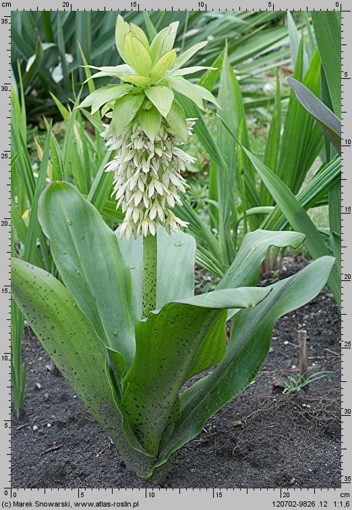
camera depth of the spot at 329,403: 0.746 metres
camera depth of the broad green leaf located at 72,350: 0.633 metres
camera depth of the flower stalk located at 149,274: 0.616 metres
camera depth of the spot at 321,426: 0.722 metres
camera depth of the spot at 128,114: 0.553 metres
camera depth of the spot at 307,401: 0.750 metres
